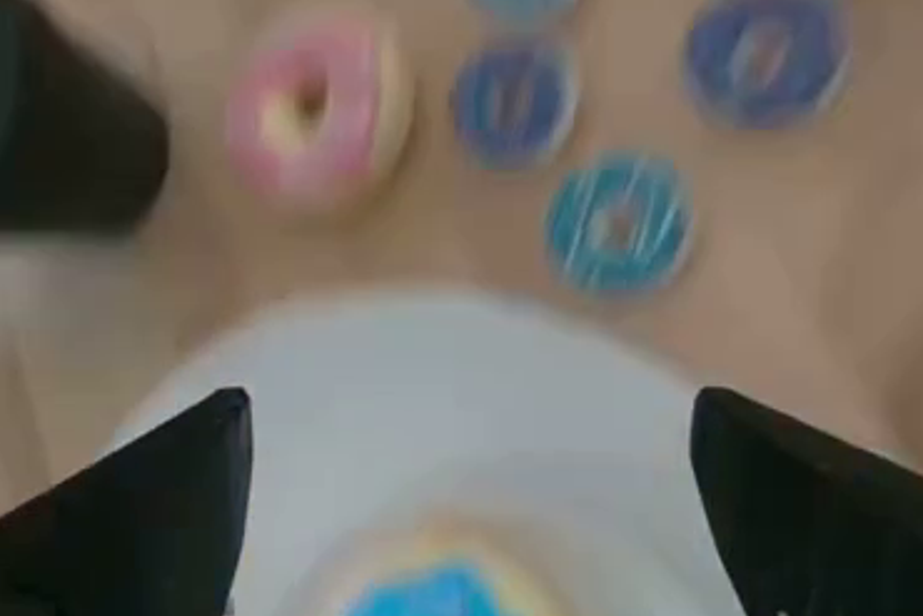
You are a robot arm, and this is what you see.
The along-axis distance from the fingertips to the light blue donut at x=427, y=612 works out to 11 centimeters.
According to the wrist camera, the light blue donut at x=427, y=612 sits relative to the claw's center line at 13 centimeters down.
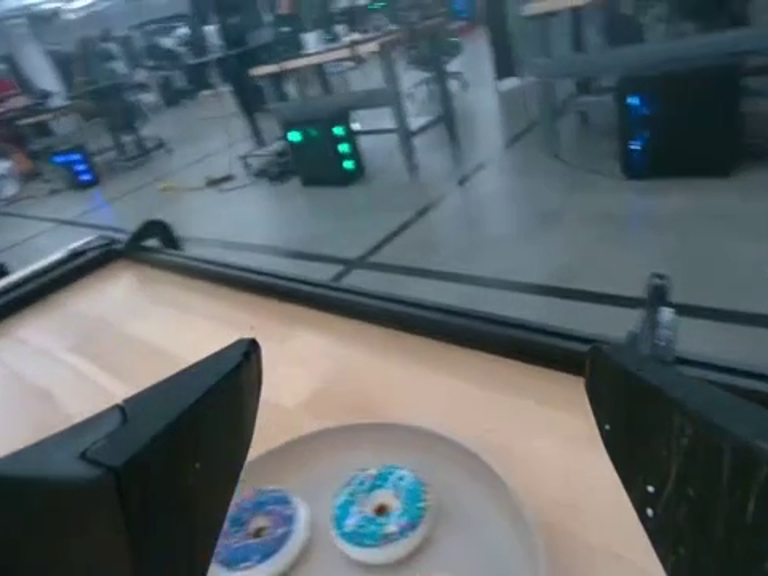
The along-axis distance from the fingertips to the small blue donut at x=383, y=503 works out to 10 centimeters.
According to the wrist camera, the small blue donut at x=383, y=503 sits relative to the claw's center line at 13 centimeters down.
